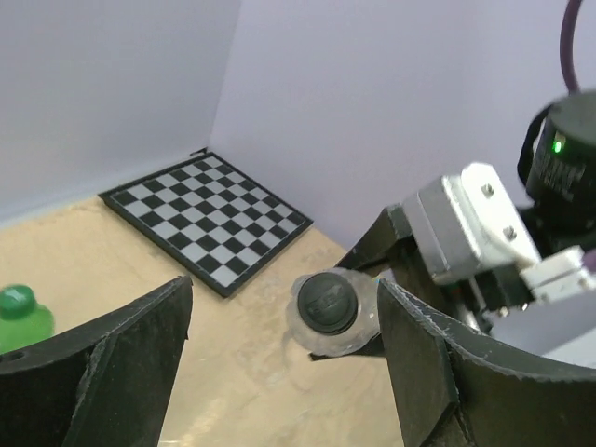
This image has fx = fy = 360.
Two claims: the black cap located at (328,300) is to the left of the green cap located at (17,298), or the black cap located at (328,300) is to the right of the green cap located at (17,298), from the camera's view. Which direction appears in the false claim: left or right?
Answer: left
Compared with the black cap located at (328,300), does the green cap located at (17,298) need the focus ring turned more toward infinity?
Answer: yes
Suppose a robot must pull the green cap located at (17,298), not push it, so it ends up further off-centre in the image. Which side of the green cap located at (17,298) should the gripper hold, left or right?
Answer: left
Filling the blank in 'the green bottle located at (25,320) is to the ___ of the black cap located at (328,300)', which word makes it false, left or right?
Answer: right
